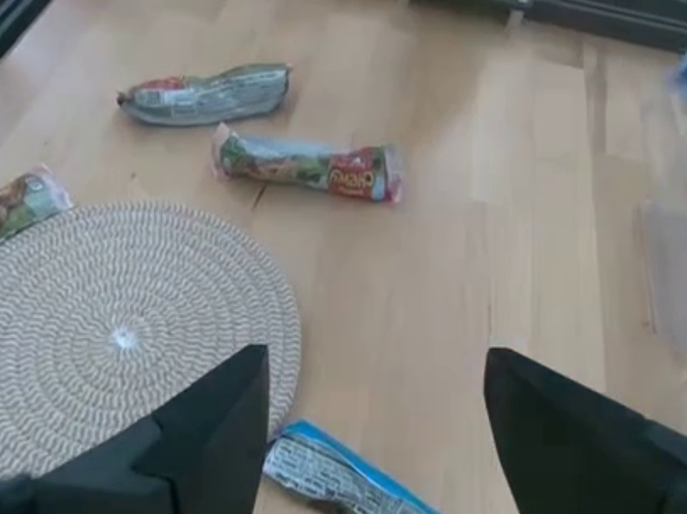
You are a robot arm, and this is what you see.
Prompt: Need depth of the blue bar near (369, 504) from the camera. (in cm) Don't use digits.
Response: twenty-six centimetres

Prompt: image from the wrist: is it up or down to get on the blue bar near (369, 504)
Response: down

